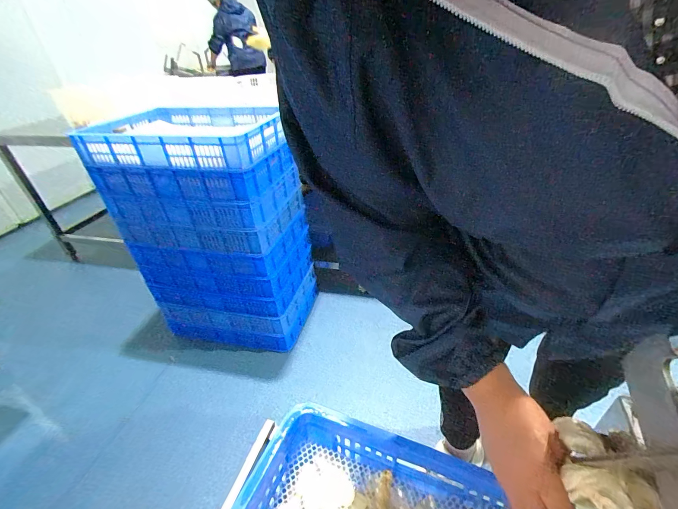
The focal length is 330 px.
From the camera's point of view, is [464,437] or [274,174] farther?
[274,174]

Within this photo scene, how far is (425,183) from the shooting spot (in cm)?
33.7

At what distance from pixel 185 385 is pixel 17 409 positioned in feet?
1.78

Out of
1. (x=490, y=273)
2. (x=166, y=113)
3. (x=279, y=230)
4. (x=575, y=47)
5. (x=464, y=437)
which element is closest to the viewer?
(x=575, y=47)

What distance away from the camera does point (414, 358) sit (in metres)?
0.37

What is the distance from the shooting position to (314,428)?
1.599 ft

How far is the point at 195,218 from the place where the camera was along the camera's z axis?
3.437 feet

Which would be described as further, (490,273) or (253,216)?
(253,216)

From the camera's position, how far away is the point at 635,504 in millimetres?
268

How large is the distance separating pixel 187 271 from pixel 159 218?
0.21 meters

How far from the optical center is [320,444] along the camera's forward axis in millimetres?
479

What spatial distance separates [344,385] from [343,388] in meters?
0.01

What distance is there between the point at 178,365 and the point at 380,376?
2.658ft

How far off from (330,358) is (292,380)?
17.3 cm

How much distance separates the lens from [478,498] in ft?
1.35

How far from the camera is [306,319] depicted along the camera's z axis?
4.884 feet

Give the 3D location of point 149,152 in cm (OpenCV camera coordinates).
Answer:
(-59.8, -32.2, 105.9)

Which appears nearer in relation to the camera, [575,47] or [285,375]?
[575,47]

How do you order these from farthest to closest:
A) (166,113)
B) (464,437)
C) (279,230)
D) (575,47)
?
(166,113) > (279,230) > (464,437) > (575,47)

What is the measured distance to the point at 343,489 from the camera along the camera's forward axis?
17.21 inches

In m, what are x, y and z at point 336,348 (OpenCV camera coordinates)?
(-0.010, 0.394, 1.366)

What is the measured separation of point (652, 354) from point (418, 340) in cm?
20.1

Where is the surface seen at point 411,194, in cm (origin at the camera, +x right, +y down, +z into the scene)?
(7.7, -6.2, 34.2)
